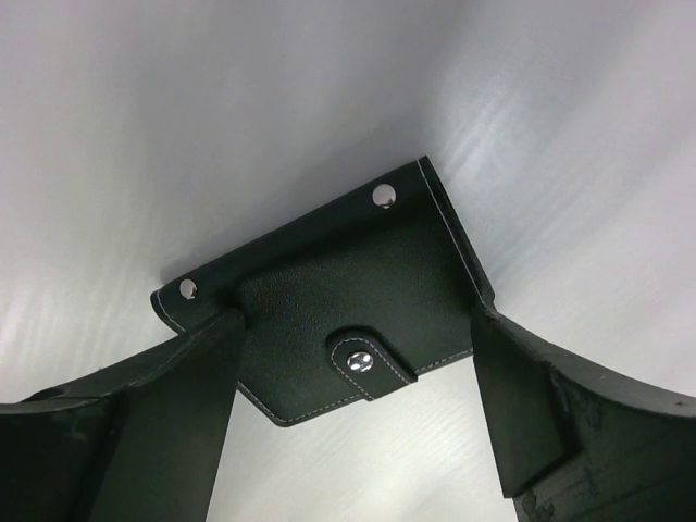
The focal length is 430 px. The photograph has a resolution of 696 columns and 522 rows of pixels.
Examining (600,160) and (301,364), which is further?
(301,364)

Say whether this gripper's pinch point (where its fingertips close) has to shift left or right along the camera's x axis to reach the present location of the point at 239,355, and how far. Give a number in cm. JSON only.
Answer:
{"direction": "left", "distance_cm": 3.9}

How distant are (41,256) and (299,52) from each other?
107mm

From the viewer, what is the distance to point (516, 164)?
0.429ft

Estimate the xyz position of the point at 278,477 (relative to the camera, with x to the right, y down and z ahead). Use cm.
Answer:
(-4.0, 11.5, 22.5)

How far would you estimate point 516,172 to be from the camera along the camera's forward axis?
132 millimetres

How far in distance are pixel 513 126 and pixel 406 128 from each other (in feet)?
0.104

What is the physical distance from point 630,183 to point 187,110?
0.138 m

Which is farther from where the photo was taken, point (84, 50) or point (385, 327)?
point (385, 327)

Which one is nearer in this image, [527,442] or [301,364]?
[527,442]

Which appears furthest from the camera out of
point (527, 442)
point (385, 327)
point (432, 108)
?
point (385, 327)

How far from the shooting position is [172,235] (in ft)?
0.452

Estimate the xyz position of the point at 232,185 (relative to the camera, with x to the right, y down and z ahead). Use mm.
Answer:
(-37, -23, 129)

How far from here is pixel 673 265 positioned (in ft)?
0.517

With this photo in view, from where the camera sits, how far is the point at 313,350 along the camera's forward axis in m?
0.154

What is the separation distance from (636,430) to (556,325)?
121mm

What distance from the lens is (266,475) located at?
22.2cm

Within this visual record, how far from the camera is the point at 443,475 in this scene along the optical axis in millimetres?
233

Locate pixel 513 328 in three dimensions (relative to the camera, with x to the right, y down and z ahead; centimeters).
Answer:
(4.4, 1.9, 11.7)

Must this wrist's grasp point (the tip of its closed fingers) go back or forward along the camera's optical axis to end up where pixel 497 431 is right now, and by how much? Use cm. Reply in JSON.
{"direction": "back", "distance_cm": 3.1}

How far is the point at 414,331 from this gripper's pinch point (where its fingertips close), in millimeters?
21

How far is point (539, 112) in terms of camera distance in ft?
0.400

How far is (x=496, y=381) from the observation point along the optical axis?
0.119 metres

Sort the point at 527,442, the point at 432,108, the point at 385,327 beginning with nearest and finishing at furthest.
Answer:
the point at 527,442 < the point at 432,108 < the point at 385,327

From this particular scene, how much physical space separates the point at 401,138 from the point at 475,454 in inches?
6.96

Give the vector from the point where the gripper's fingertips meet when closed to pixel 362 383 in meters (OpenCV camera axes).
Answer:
(0.003, 0.027, 0.012)
